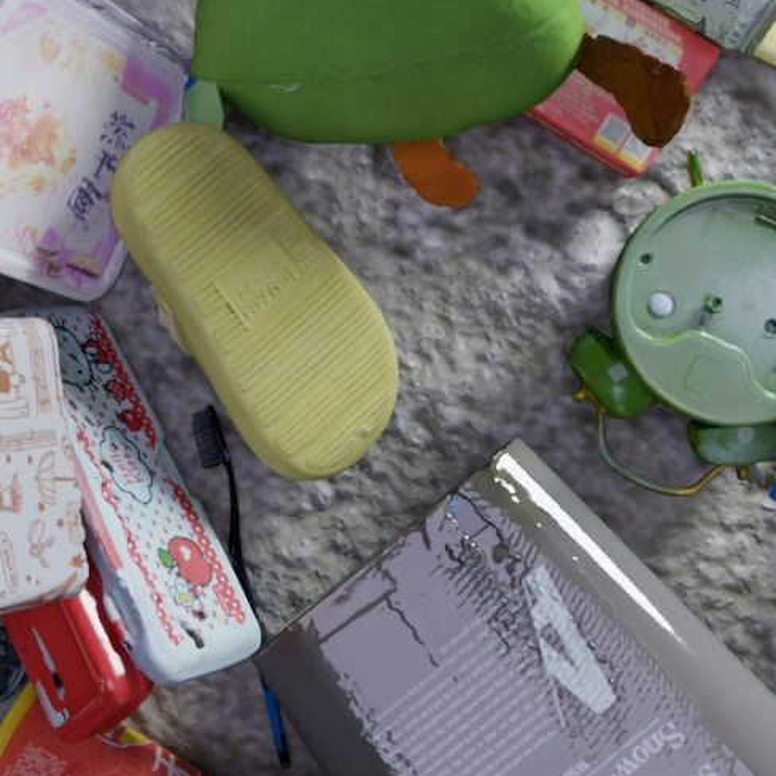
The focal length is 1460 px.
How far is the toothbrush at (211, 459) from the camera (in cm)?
74.6
